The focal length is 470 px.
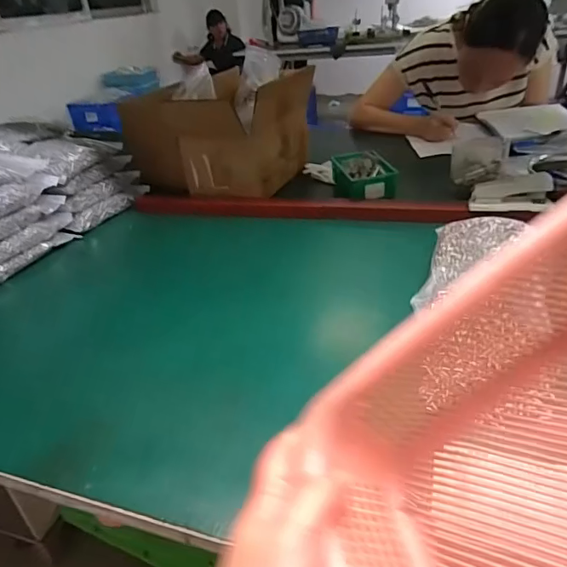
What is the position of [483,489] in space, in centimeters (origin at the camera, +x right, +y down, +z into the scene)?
(11.5, 11.8, 27.1)

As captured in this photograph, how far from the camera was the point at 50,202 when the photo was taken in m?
0.837

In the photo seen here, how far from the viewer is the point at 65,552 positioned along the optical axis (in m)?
1.131

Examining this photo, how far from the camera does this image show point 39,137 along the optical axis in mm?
906

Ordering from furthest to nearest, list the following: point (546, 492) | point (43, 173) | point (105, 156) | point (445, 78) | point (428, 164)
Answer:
point (445, 78), point (428, 164), point (105, 156), point (43, 173), point (546, 492)

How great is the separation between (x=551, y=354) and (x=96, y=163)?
882 millimetres

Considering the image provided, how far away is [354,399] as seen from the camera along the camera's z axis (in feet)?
0.888

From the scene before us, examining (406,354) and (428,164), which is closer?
(406,354)

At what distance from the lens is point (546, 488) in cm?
25.8

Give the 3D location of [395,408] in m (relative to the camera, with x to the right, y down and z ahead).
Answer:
(0.066, 0.074, 0.281)

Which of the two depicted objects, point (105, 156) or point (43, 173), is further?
point (105, 156)

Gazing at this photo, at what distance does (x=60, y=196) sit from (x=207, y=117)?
0.301 metres

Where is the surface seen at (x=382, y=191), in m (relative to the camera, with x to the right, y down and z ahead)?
(0.190, -0.177, 0.906)

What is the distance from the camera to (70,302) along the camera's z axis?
0.823 m

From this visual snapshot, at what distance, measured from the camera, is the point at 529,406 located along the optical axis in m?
0.277

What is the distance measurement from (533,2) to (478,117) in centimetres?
32.1

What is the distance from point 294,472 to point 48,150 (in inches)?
32.62

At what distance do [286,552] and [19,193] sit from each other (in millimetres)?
770

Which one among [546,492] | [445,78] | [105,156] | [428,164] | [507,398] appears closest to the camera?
[546,492]

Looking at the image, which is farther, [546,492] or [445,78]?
[445,78]

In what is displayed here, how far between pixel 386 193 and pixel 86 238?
584mm

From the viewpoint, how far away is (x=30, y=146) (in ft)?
2.927

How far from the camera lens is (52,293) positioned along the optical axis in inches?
32.09
